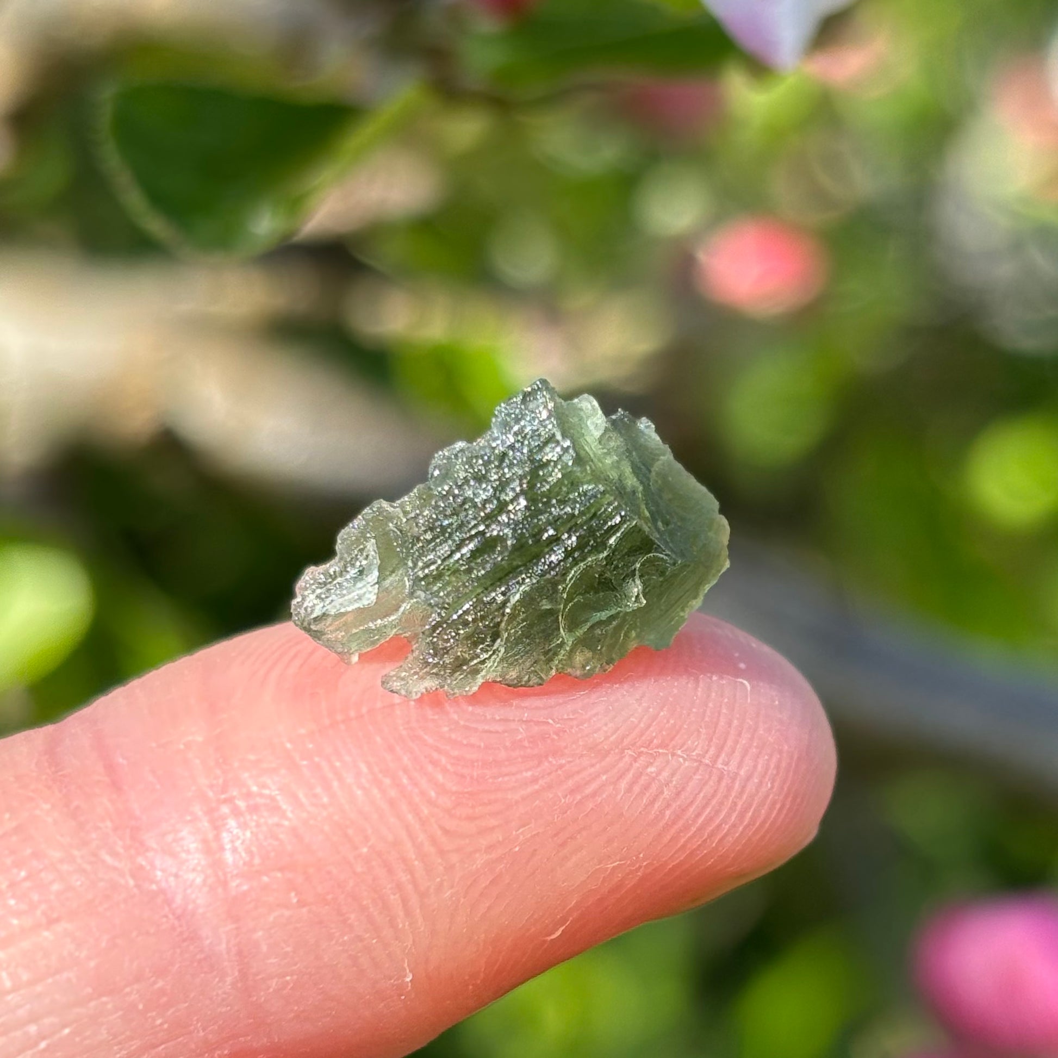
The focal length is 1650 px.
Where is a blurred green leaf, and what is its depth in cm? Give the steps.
Location: (230, 161)
Edges: (106, 167), (420, 100)
Size in the image = √((420 − 106)² + (167 − 100)²) = 321 px
True size ≈ 3.0 cm
Distance = focal length × true size ÷ size in the image = 1650 × 3.0 ÷ 321 = 15.4 cm
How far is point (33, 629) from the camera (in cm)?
17.8
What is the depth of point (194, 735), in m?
0.13
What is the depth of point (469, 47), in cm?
14.8
